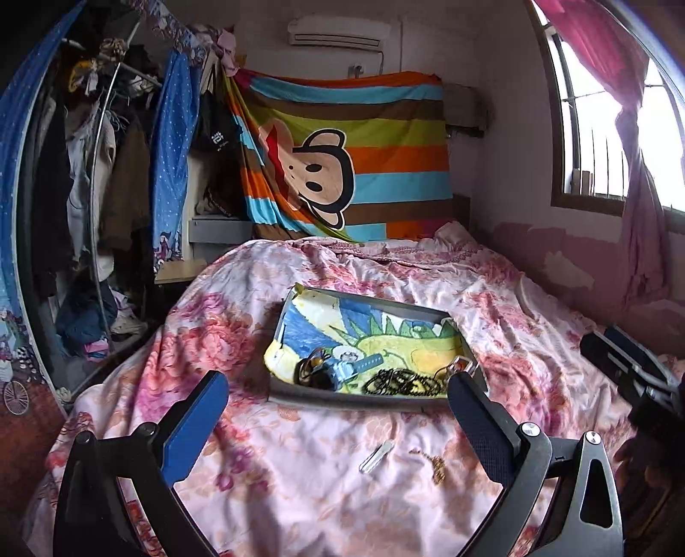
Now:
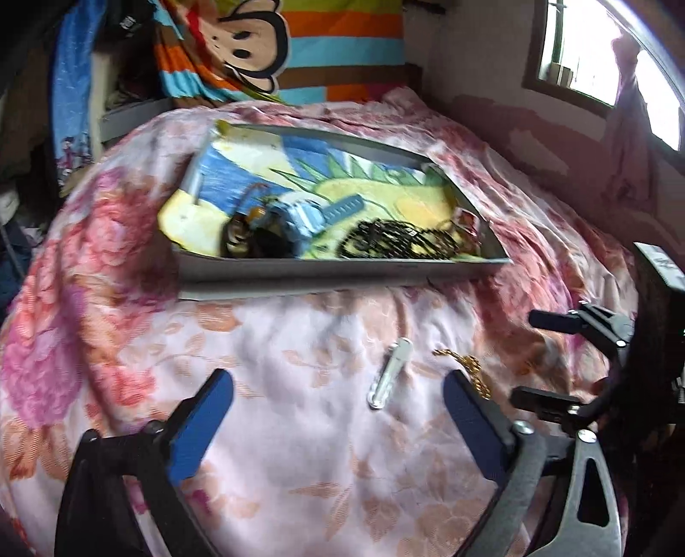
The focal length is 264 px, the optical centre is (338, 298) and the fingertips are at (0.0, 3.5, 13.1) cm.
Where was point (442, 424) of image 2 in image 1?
[398, 486]
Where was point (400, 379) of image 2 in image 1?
[382, 461]
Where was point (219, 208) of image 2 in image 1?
[295, 352]
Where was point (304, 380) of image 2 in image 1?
[327, 451]
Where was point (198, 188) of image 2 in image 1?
[282, 336]
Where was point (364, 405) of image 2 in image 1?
[356, 469]
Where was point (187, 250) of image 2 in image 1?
[277, 377]
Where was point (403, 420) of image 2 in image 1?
[377, 481]
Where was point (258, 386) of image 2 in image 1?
[304, 449]
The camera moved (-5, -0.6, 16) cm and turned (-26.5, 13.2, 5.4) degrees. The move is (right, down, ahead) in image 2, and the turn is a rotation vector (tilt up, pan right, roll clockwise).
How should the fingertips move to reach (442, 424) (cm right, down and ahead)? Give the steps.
Match in image 1: (398, 486)
Lens distortion: too large to triangulate
Depth ≈ 14.7 cm
Right of the camera ≈ 6.7 cm
Down from the camera ≈ 8.1 cm
From the fingertips = (right, down, depth) − fingertips = (6.7, 8.1, 14.7) − (0.0, 3.5, 13.1) = (6.7, 4.6, 1.6) cm
Is that point where the fingertips would close? no
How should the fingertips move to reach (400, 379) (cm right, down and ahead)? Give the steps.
Match in image 1: (382, 461)
Lens distortion: too large to triangulate
Depth ≈ 17.3 cm
Right of the camera ≈ 4.3 cm
Down from the camera ≈ 5.6 cm
From the fingertips = (right, down, depth) − fingertips = (4.3, 5.6, 17.3) − (0.0, 3.5, 13.1) = (4.3, 2.1, 4.2) cm
Is that point where the fingertips would close? no
